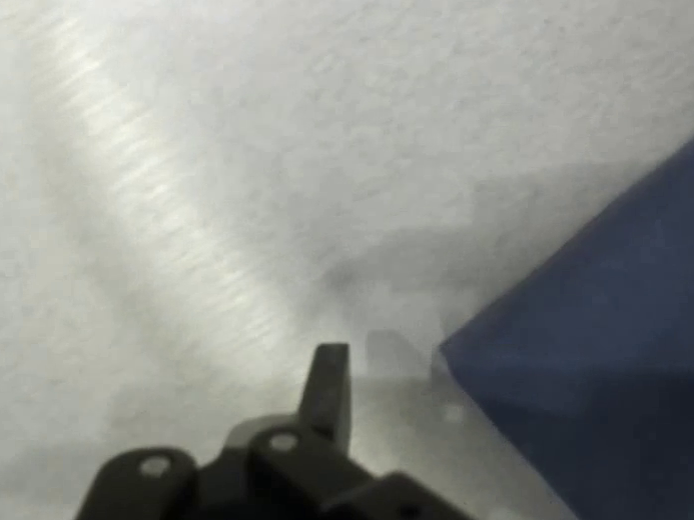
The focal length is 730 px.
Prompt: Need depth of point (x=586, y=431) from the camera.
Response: about 17.5 cm

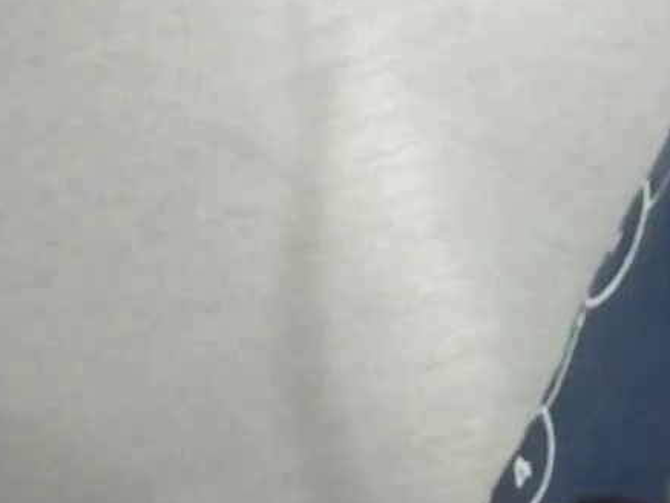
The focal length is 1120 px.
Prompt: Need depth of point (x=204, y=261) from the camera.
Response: about 29.4 cm

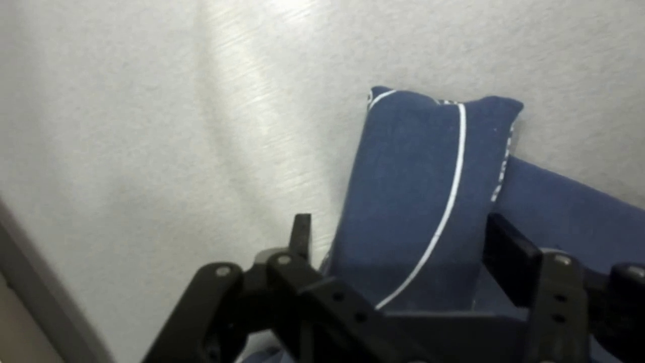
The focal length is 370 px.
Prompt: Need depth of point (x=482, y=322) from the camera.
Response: about 9.3 cm

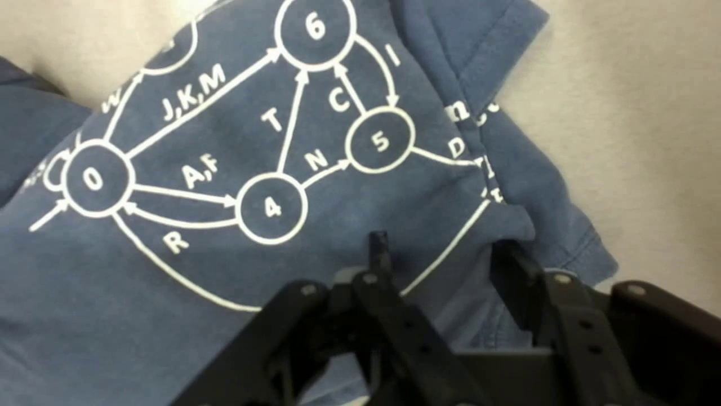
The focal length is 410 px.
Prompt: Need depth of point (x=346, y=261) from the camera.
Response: about 16.3 cm

